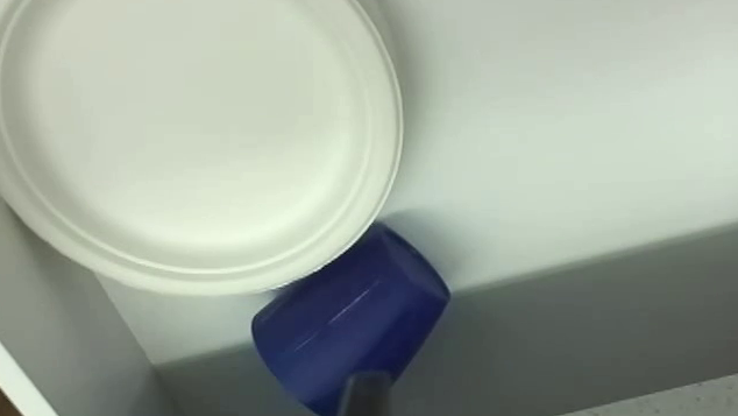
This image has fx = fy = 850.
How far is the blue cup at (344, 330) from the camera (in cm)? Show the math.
Real size ≈ 9.6 cm
Edges: (277, 378), (433, 268)
Size in the image = √((433 - 277)² + (378 - 268)²) = 191 px
Depth = focal length × real size / size in the image = 850 × 9.6 / 191 = 42.7 cm
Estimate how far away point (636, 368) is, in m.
0.513
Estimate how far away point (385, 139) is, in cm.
36.3
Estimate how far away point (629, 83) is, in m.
0.407
